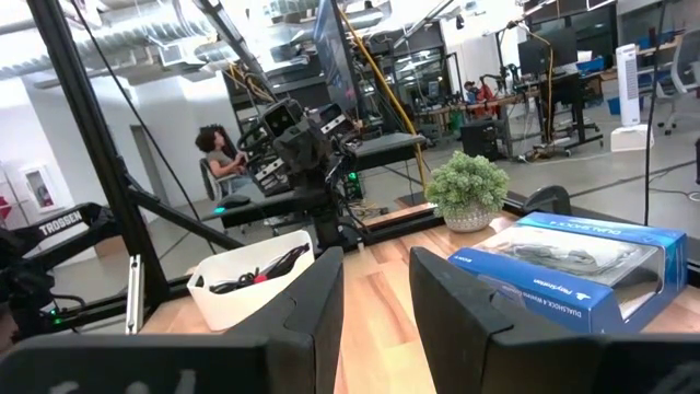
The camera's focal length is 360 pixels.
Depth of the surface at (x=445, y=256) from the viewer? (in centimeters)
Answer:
59.4cm
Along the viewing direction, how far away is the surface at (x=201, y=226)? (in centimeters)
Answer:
69.7cm
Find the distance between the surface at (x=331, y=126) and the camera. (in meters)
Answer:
0.584m
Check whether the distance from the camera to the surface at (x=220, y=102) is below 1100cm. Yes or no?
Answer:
yes
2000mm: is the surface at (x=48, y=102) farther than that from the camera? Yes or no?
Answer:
yes
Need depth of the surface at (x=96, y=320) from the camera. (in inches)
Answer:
27.3in
